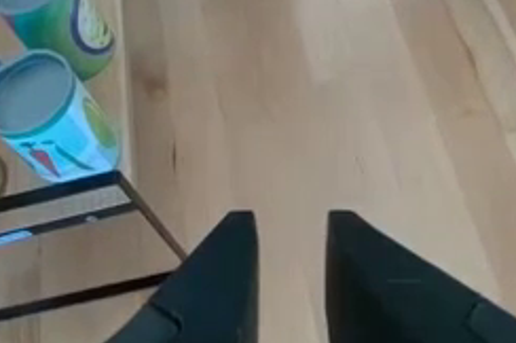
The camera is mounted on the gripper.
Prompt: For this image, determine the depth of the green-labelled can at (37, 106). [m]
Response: That's 0.432 meters.

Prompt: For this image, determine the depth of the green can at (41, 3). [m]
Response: That's 0.472 meters.

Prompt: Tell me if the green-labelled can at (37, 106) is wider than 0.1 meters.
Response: no

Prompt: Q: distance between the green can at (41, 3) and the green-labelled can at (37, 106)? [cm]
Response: About 8.3 centimeters apart.

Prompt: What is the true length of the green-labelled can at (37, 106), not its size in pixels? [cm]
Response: Estimated 9.0 centimeters.

